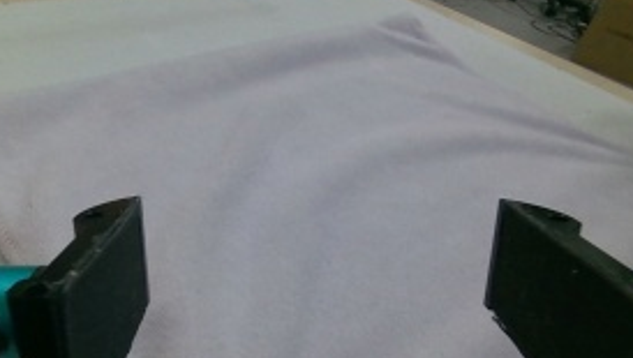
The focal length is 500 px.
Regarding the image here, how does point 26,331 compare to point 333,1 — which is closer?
point 26,331

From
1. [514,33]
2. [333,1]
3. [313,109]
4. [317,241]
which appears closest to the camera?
[317,241]

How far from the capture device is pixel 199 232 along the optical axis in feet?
0.686

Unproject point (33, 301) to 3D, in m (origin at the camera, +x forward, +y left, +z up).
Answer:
(0.062, 0.037, -0.016)

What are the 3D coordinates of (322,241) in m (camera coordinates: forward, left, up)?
(0.223, -0.002, -0.028)

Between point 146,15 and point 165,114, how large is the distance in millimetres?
148

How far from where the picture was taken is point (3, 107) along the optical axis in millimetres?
248

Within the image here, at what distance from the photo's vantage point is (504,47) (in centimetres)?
50.5

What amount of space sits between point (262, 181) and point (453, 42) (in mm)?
309

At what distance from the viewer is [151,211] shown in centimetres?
21.2

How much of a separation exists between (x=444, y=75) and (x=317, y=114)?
0.148 meters

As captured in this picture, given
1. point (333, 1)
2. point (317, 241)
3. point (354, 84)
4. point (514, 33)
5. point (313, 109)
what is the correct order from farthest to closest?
point (514, 33), point (333, 1), point (354, 84), point (313, 109), point (317, 241)

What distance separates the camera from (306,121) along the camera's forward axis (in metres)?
0.305

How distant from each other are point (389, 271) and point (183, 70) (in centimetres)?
19.2

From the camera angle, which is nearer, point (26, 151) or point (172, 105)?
point (26, 151)

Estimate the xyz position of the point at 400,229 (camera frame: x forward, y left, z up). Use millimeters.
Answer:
(243, -39, -24)

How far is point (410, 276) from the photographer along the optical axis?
0.218 m

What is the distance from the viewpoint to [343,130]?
12.07 inches

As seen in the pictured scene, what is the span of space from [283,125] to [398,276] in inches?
4.74

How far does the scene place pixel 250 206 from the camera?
23.0 centimetres

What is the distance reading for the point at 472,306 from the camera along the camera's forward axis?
213 mm

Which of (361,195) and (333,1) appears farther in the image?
(333,1)

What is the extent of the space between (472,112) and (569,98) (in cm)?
11.6
